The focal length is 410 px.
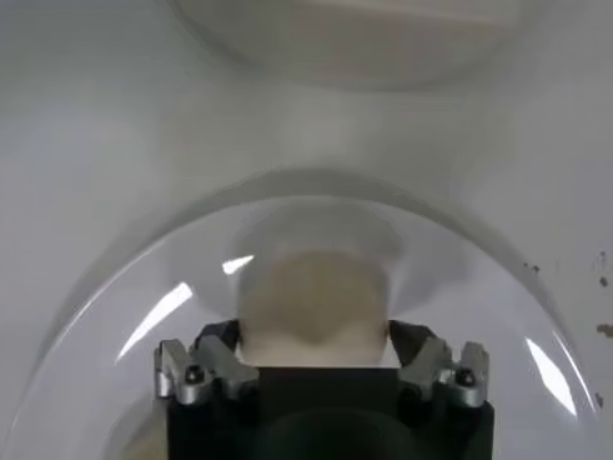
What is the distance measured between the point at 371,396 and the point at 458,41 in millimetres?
225

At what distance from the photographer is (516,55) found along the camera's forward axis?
0.267 meters

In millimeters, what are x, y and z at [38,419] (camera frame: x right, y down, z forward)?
(-140, 99, 208)

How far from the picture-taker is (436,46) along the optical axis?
0.260m

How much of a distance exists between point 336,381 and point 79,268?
0.548ft

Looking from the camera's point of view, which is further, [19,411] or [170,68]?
[170,68]

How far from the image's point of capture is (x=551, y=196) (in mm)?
256

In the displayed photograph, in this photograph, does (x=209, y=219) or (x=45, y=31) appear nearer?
(x=209, y=219)

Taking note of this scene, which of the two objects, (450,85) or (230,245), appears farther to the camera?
(450,85)

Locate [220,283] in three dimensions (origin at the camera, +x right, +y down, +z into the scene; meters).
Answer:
(-0.048, 0.029, 0.226)

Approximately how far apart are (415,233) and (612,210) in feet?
0.443

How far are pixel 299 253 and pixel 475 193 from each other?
116mm

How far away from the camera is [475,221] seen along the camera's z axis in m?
0.250

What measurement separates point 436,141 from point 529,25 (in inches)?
4.11

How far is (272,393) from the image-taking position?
0.148m

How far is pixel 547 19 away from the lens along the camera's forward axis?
0.271 metres

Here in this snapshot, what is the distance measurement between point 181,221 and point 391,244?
122 mm

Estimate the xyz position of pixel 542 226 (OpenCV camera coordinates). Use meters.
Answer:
(0.144, -0.002, 0.253)

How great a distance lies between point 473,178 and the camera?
25.4 centimetres

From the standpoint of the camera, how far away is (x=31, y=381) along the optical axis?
223mm

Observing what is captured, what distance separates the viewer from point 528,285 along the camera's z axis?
247 mm
